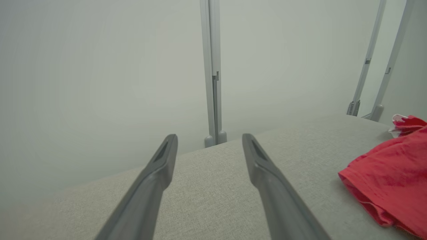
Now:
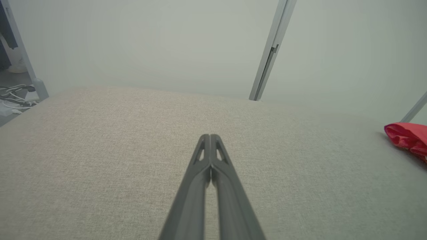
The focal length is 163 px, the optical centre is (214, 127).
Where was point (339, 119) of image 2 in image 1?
[316, 134]
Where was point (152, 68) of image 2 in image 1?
[77, 145]
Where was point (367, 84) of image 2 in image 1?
[314, 79]
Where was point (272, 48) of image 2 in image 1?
[213, 76]
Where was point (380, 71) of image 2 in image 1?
[320, 63]
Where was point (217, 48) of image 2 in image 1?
[151, 96]
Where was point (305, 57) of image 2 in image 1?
[249, 74]
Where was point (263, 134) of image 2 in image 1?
[248, 221]
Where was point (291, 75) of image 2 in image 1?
[243, 95]
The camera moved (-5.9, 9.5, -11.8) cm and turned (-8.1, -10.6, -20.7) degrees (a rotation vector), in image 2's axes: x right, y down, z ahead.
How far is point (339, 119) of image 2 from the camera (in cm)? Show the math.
In image 1: (316, 134)
Lens distortion: small
With the camera's turn undone = (316, 134) rotated by (8.1, 10.6, 20.7) degrees = (355, 157)
Shift in y = 157 − 119 = 38 px
Pixels from centre = 157 − 127 = 30 px
Depth = (focal length × move down − pixels from centre × move ahead) / shift = (163 × 9.5 − 30 × (-11.8)) / 38 = (1548.5 − (-354)) / 38 = 1902.5 / 38 = 50.1 cm
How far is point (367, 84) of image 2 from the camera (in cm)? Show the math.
In image 1: (314, 79)
Lens distortion: too large to triangulate
Depth by eye ≈ 83.0 cm
